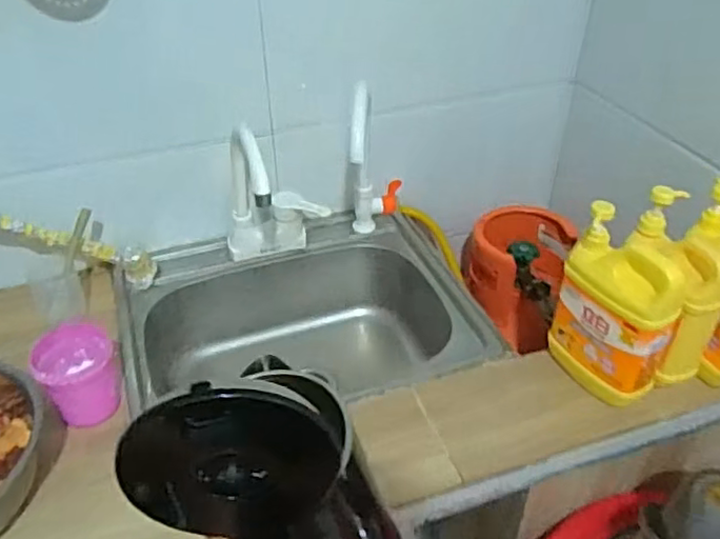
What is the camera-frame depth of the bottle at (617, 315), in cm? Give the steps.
Edges: (595, 200), (623, 404)
Actual size parallel to the image plane: about 26.1 cm
Apparent size = sqrt((623 - 595)^2 + (404 - 200)^2) = 206 px
Focal length: about 660 px
Depth = focal length * actual size / apparent size = 660 * 26.1 / 206 = 83.6 cm
